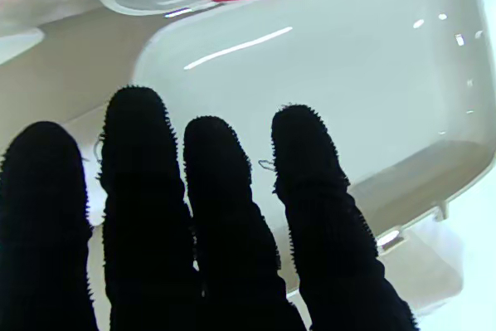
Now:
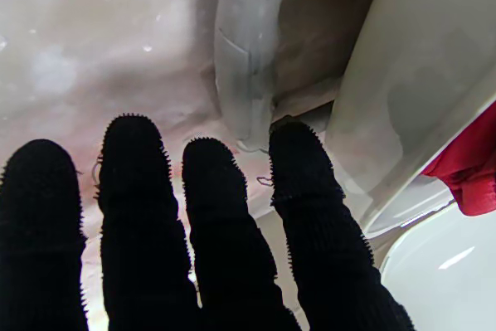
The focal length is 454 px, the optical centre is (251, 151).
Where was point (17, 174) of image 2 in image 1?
on the gripper
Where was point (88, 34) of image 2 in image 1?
out of view
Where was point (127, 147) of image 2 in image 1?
on the gripper
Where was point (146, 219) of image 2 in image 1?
on the gripper
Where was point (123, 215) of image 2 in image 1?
on the gripper
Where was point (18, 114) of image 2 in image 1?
out of view
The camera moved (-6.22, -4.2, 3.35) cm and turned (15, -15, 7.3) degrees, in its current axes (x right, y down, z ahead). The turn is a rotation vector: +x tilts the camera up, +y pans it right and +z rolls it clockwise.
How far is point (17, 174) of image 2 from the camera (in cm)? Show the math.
In image 1: it moves with the camera, so can't triangulate
Estimated depth ≈ 9.8 cm
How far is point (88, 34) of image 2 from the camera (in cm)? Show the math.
In image 1: out of view, so can't triangulate
Estimated depth ≈ 12.3 cm
